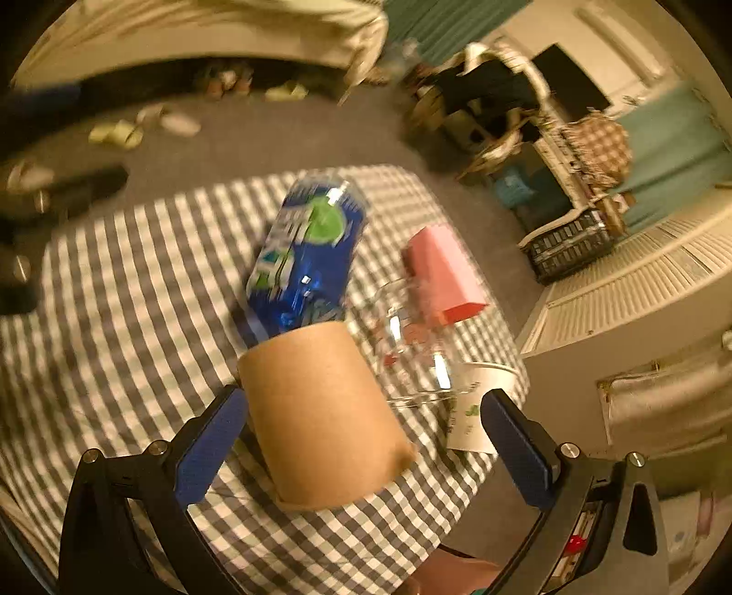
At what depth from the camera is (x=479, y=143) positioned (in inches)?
71.03

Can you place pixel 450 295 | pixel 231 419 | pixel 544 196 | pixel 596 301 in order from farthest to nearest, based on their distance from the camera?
pixel 544 196, pixel 596 301, pixel 450 295, pixel 231 419

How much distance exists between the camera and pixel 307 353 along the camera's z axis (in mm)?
131

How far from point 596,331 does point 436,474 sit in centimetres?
102.9

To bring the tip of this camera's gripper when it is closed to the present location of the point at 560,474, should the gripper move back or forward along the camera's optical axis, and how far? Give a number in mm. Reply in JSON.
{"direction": "back", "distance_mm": 73}

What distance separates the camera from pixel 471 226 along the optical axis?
5.137ft

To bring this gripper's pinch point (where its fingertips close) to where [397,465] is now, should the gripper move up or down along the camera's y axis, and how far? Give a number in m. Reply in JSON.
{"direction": "down", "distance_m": 0.041}

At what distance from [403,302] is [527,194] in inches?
90.65

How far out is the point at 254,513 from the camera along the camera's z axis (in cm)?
14.2

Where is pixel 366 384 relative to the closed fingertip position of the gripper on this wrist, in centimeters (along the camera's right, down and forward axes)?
(-0.1, 0.3, 1.1)

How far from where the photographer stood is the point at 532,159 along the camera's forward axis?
72.88 inches

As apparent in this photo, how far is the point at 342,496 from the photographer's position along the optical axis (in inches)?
4.21

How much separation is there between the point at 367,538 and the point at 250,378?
164 mm

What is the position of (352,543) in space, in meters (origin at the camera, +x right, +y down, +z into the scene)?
(-0.011, 0.184, 0.162)

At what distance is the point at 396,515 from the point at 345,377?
0.526 ft

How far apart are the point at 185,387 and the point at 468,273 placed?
0.263 m

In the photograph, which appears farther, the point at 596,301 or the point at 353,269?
the point at 596,301

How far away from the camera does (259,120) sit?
3.132ft

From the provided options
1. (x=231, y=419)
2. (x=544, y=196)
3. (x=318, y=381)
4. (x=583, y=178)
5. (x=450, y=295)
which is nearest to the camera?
(x=231, y=419)

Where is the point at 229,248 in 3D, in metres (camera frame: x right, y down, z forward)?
(-0.108, -0.046, 0.202)

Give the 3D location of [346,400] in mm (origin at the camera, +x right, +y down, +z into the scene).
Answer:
(-9, 43, 126)

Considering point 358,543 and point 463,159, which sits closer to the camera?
point 358,543

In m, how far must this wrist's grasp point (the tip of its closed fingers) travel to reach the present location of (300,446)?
0.043

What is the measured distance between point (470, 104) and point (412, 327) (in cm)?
149.1

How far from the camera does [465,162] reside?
1965 mm

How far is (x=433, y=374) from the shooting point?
0.204 meters

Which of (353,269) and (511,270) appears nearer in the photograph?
(353,269)
